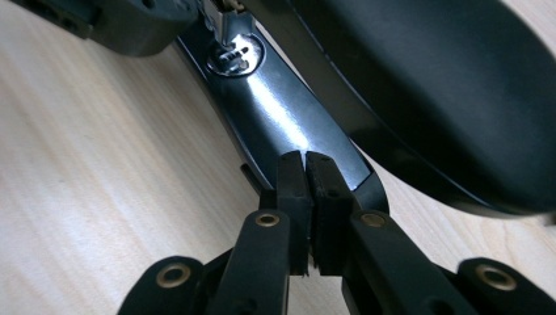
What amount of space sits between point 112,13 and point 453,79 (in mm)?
69

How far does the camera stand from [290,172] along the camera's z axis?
76 mm

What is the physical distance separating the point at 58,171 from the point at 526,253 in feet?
0.761

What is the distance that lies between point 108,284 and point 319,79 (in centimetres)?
11.5

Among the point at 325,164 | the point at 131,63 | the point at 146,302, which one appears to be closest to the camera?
the point at 146,302

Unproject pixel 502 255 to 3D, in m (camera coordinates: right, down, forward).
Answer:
(0.116, 0.051, 0.146)

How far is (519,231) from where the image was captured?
0.499ft

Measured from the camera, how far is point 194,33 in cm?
13.7

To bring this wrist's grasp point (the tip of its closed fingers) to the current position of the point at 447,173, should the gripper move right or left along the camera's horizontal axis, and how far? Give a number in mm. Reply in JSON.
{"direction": "right", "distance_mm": 19}

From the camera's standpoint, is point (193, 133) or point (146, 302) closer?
point (146, 302)

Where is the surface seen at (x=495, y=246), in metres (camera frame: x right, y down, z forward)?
(0.113, 0.046, 0.147)

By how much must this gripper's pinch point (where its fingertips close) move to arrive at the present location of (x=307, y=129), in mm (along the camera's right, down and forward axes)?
(5, -19, 19)

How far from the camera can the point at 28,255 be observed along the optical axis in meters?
0.112

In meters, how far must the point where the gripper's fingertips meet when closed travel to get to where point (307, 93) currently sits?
0.045

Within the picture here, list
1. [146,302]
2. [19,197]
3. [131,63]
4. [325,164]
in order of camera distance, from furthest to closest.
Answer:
[131,63], [19,197], [325,164], [146,302]

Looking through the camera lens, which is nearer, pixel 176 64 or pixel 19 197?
pixel 19 197

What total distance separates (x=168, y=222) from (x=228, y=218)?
2.6 centimetres

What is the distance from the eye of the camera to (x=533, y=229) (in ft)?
0.505

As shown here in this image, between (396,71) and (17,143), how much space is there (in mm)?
154

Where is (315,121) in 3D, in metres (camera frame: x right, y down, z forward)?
(0.018, -0.017, 0.134)

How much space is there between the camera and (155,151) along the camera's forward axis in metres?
0.132

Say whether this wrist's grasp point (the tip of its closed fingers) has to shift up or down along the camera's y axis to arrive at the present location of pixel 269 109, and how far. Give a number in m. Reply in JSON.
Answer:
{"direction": "up", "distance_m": 0.028}

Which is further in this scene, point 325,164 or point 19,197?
point 19,197

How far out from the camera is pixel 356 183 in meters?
0.127

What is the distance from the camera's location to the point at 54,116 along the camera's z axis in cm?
12.9

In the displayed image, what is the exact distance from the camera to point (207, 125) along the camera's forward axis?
14.0 cm
